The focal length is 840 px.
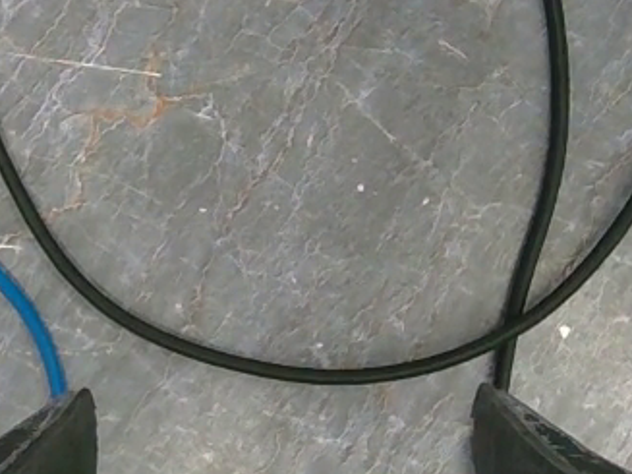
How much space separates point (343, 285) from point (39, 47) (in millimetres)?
156

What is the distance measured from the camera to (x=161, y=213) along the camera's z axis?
0.34 m

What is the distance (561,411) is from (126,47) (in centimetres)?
22.4

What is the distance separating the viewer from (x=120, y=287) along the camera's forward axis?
332 mm

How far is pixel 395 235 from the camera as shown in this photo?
331mm

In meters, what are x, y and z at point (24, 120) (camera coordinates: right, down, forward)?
(-0.118, -0.047, 0.341)

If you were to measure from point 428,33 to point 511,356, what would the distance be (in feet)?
0.43

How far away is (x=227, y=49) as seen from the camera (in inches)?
13.44

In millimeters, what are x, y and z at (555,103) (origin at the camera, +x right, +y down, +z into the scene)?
(93, -51, 332)

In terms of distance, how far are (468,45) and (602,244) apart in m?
0.09

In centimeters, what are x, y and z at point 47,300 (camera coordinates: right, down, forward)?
(-10.8, 2.6, 33.2)

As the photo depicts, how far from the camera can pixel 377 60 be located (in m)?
0.34

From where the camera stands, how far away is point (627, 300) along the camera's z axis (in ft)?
1.07

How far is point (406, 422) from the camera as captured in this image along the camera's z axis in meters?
0.32

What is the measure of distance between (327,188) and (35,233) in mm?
117

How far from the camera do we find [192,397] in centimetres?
32.6

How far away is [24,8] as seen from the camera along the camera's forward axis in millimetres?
346

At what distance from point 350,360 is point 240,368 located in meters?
0.04
